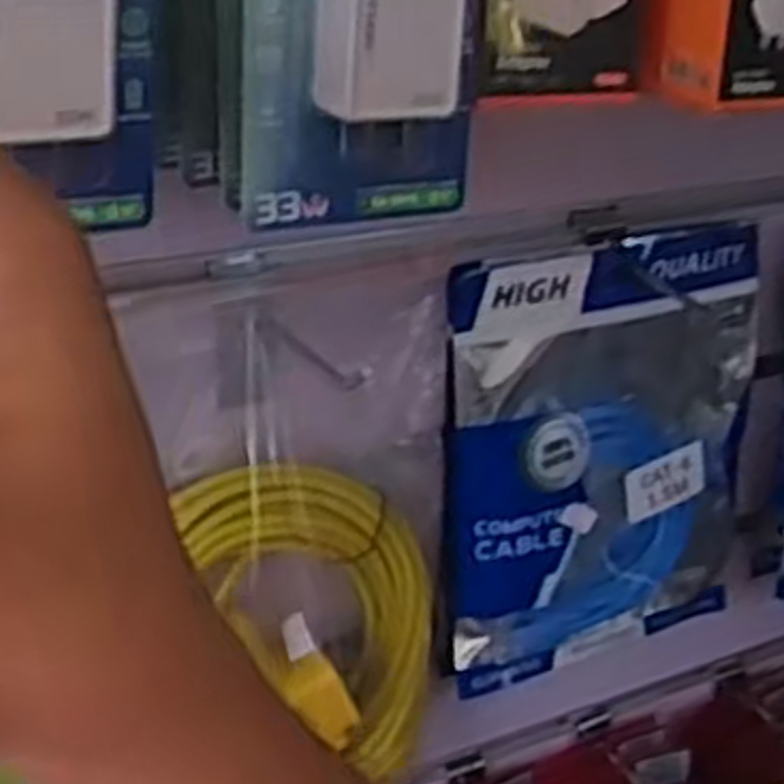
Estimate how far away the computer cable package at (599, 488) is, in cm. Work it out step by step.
Endpoints: (754, 225), (463, 695)
Actual size ≈ 27.9 cm
Size in pixels = √((754 - 463)² + (695 - 225)²) = 553 px
Focal length ≈ 1410 px
Distance = focal length × actual size / size in pixels = 1410 × 27.9 / 553 = 71.1 cm
